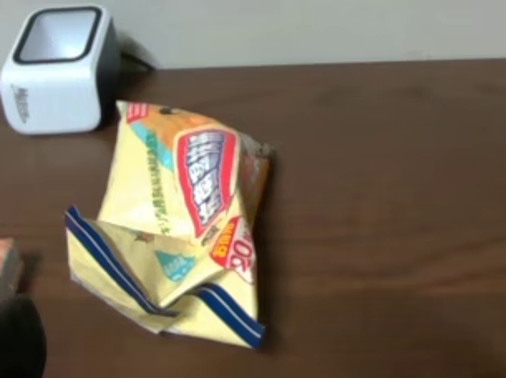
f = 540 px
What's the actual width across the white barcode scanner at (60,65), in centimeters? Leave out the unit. 10.2
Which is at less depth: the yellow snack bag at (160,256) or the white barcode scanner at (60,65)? yellow snack bag
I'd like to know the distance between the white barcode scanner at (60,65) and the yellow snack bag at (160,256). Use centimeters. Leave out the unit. 27.1
